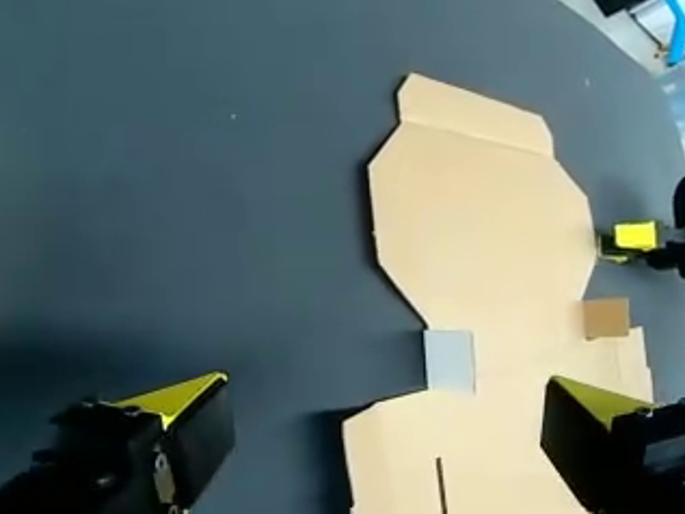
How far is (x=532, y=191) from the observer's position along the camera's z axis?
0.361 metres

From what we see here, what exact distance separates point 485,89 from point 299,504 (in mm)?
342

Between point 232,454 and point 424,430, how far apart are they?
119 mm

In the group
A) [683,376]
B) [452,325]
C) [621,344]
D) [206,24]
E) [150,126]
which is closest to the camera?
[150,126]

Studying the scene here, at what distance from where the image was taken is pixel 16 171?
6.93 inches

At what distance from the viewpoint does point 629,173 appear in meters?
0.485

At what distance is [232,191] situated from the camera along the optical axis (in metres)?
0.233

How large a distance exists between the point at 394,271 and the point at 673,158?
0.644 metres

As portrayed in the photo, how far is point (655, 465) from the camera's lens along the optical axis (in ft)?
0.186

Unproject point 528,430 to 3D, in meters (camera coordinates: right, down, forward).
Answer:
(0.137, 0.135, 0.309)

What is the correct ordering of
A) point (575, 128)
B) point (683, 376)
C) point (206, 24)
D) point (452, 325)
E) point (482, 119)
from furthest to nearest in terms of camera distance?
point (683, 376)
point (575, 128)
point (482, 119)
point (452, 325)
point (206, 24)

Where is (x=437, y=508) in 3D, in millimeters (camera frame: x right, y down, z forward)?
(56, 163, 256)

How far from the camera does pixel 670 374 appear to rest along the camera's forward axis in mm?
463

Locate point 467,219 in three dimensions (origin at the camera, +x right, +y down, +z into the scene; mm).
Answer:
(88, -26, 313)

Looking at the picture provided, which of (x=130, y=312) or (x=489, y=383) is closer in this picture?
(x=130, y=312)

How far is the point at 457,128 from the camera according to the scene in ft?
1.070

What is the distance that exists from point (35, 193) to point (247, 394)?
14.2 cm

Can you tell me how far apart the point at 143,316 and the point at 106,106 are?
10.7 cm

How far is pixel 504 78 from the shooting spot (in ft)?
1.236

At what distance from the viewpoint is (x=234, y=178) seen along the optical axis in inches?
9.25

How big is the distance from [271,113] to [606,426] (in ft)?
0.766

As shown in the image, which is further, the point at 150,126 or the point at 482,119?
the point at 482,119
